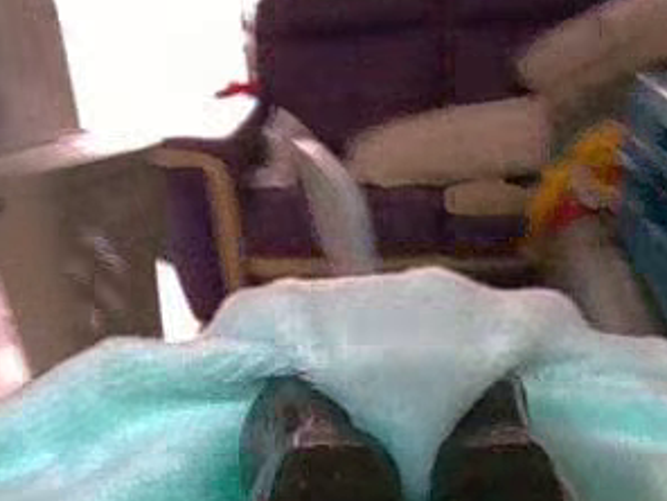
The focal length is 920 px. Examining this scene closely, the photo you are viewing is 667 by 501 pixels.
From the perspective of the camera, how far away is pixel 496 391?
0.095 meters

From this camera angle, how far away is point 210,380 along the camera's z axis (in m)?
0.109

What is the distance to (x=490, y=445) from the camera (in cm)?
7.6

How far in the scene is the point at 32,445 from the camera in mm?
118

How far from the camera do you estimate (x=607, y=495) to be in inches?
3.95

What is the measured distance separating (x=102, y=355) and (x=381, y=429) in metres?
0.047

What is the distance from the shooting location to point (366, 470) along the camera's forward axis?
7.2cm

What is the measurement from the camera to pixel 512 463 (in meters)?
0.073

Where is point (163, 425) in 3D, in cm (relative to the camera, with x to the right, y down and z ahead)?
(-2.1, 2.2, 11.1)

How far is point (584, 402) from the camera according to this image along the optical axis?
11.0 cm

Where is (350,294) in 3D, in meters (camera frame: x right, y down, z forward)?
(0.002, 0.005, 0.111)

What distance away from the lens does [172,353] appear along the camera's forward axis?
0.113 metres

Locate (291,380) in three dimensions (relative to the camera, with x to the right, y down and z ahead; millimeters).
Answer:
(-5, 14, 100)

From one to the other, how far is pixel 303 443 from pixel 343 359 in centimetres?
2.0
